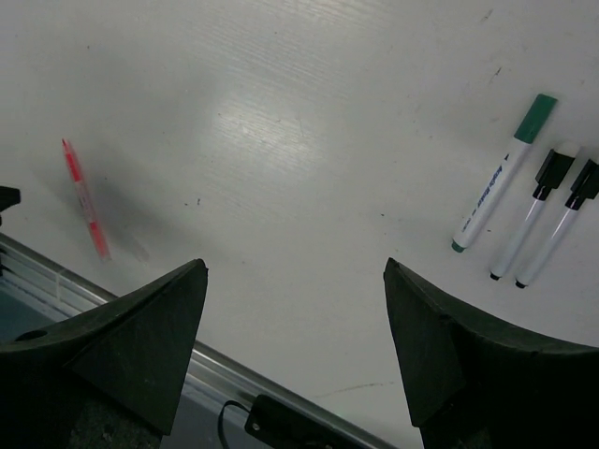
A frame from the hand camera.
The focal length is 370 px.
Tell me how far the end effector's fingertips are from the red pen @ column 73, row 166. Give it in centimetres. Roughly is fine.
Roughly 36 cm.
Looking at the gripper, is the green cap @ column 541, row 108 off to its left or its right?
right
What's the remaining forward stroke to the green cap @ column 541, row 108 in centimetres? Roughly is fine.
Around 13 cm forward.
